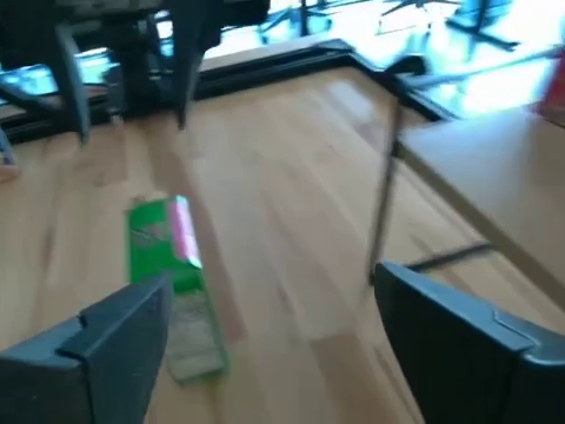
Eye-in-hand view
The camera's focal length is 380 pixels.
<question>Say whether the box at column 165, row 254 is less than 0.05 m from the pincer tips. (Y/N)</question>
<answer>N</answer>
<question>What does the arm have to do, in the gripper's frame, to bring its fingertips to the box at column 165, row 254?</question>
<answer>left by 0.054 m, then down by 0.045 m, then forward by 0.103 m</answer>
